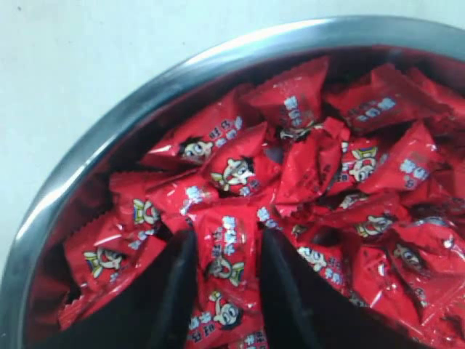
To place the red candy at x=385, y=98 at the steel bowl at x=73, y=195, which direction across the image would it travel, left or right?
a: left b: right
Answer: a
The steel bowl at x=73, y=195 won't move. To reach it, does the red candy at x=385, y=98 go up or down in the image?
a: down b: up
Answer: a
